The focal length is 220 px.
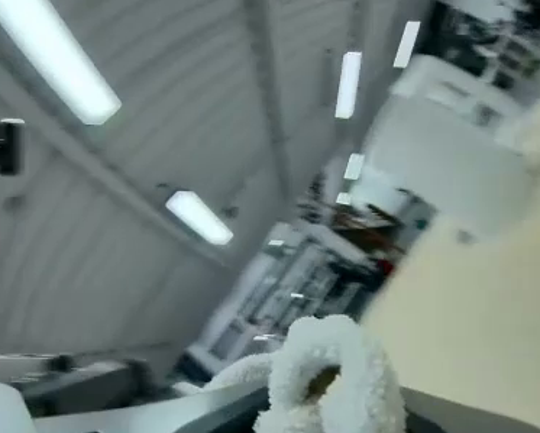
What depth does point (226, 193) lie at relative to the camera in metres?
3.048

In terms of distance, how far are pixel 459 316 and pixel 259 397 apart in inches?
11.35

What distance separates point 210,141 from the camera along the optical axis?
8.199 feet

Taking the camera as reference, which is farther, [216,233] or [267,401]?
[216,233]

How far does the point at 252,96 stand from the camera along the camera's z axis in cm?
261.5

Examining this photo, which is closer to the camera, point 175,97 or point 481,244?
point 481,244

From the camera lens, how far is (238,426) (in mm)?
55

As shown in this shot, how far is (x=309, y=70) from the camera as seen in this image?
2.955 metres

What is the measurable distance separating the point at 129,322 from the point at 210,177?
2053 mm

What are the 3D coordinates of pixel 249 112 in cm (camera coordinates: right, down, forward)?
(-27.0, -127.1, 270.1)

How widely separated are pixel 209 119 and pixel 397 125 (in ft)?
7.902

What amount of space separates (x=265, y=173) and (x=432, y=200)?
3265 mm

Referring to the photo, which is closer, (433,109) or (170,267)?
(433,109)

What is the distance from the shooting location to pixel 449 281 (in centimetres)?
28.4

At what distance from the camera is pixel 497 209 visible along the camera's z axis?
20.3 centimetres

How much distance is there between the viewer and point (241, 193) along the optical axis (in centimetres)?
325.7

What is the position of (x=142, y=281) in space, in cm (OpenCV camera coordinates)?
(-154.5, 70.2, 244.8)
